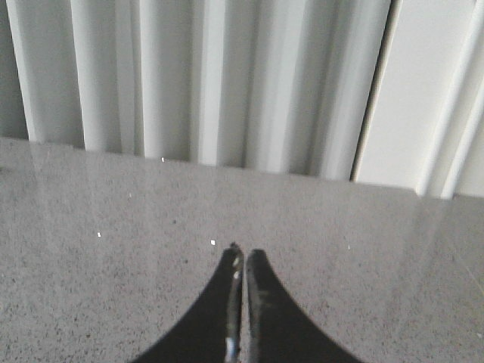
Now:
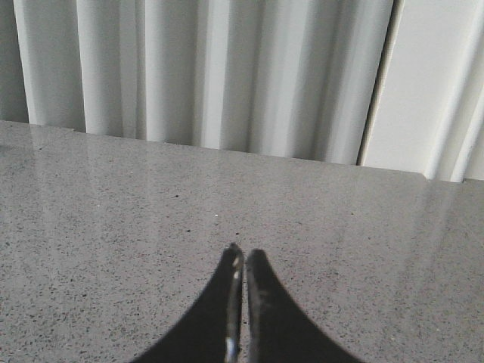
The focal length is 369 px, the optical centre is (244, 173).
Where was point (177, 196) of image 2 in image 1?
[175, 221]
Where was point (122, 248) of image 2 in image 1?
[122, 283]
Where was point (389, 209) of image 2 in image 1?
[380, 231]
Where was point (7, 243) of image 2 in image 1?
[13, 280]
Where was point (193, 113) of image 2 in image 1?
[190, 130]
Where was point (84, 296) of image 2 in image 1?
[87, 336]
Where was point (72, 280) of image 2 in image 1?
[76, 319]
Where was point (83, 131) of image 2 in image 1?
[82, 149]
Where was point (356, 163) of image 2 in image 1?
[349, 179]
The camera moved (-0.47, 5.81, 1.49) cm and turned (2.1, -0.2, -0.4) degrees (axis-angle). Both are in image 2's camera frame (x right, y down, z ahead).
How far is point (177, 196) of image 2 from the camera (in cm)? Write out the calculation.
Match in image 1: (175, 221)
Lens distortion: small
Without the rotation = (175, 221) rotated by (-2.1, 0.2, 0.4) degrees = (176, 234)
Disparity in y = 234 − 196 = 38 px
Pixels from centre = 234 − 173 = 61 px
Depth = (focal length × move down − pixels from centre × move ahead) ÷ disparity = (369 × 5.81 − 61 × 1.49) ÷ 38 = (2143.89 − 90.89) ÷ 38 = 2053 ÷ 38 = 54.0 cm
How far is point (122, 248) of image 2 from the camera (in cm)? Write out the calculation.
Match in image 1: (122, 283)
Lens distortion: small
Without the rotation = (122, 283) rotated by (-2.1, 0.2, 0.4) degrees = (121, 297)
Disparity in y = 297 − 248 = 49 px
Pixels from centre = 297 − 173 = 124 px
Depth = (focal length × move down − pixels from centre × move ahead) ÷ disparity = (369 × 5.81 − 124 × 1.49) ÷ 49 = (2143.89 − 184.76) ÷ 49 = 1959.13 ÷ 49 = 40.0 cm
